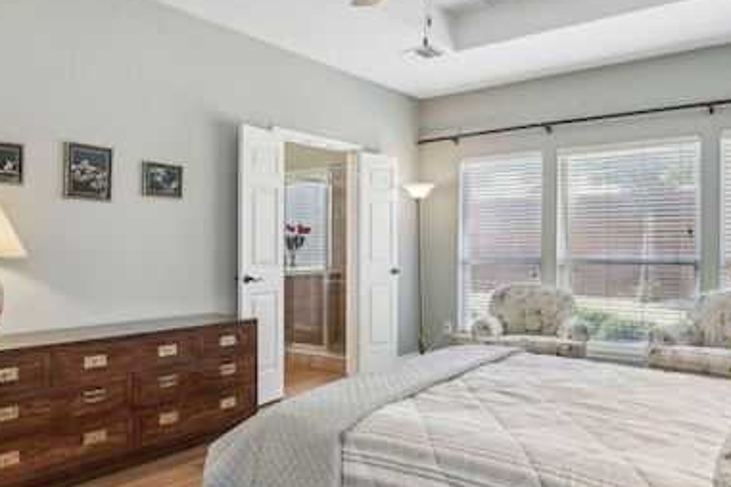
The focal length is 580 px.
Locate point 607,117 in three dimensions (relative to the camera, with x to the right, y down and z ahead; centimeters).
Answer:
(208, -108, 480)

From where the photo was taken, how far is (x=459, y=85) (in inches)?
220

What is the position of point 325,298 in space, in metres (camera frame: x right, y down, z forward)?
(-0.40, 0.58, 6.15)

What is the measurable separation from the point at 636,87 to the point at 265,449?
4.20 meters

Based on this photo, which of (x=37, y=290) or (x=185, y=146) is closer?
(x=37, y=290)

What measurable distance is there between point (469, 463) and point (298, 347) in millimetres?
4720

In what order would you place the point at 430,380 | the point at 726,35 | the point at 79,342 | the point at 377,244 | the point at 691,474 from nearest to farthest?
1. the point at 691,474
2. the point at 430,380
3. the point at 79,342
4. the point at 726,35
5. the point at 377,244

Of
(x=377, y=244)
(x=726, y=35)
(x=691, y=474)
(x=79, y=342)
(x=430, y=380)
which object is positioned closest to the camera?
(x=691, y=474)

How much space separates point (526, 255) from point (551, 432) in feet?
12.1

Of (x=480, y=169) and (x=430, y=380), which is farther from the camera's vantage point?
(x=480, y=169)

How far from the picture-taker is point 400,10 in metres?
4.06

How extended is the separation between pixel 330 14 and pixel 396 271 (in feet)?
8.11

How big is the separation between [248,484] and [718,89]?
4349mm

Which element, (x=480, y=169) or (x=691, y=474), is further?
(x=480, y=169)

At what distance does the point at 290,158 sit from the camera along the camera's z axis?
662cm

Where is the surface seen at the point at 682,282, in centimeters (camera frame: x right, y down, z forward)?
(255, 32, 444)

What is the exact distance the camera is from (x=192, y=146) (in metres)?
4.19

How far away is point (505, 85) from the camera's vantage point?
5.49 meters

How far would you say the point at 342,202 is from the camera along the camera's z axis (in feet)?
19.6

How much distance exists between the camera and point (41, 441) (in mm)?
2966

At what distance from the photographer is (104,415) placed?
3193 millimetres

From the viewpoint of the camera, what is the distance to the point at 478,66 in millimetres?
4959

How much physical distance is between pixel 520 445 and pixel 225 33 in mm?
3693
